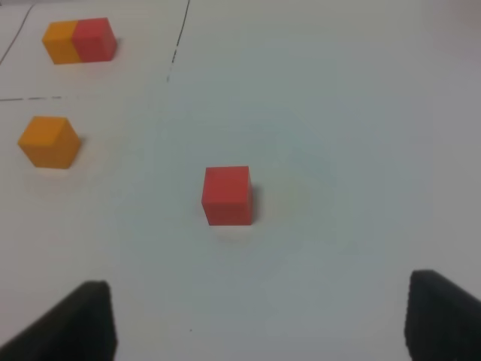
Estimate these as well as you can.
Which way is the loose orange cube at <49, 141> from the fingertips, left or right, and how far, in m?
0.198 meters to the left
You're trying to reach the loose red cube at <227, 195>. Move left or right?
Left
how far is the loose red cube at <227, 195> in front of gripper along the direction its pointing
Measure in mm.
Around 262 millimeters
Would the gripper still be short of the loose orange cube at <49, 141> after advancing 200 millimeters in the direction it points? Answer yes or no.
Yes
